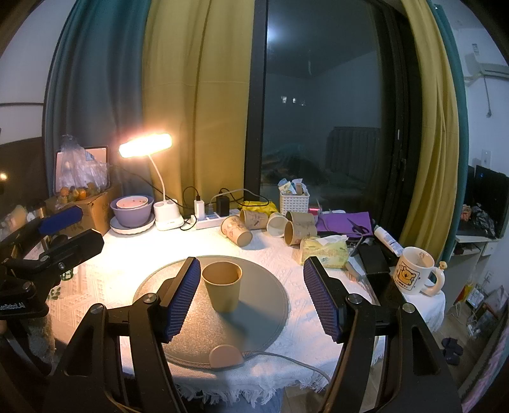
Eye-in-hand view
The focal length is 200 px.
What would you say the width of the tan paper cup at pixel (221, 277) is (m)? Answer in JSON. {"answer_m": 0.057}
Which is farther away in this picture, the desk lamp at pixel (168, 218) or the tan paper cup at pixel (221, 277)? Answer in JSON. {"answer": "desk lamp"}
